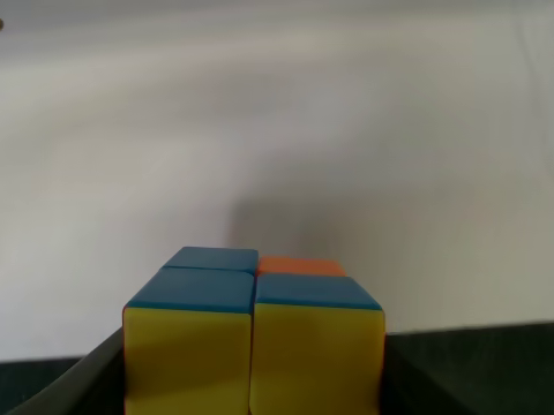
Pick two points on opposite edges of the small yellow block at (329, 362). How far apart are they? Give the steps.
Actual size ≈ 2.6 cm
Edge pixels: (253, 358), (381, 365)
Apparent size = √((381 − 253)² + (365 − 358)²) = 128 px
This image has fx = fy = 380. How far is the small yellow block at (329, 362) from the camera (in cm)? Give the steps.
Depth = focal length × actual size / apparent size = 380 × 2.6 / 128 = 7.7 cm
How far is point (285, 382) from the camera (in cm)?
7.5
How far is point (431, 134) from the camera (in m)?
0.164
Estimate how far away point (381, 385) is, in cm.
7.7
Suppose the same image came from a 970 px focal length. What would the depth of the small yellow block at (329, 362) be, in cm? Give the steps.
Depth = focal length × actual size / apparent size = 970 × 2.6 / 128 = 19.7 cm
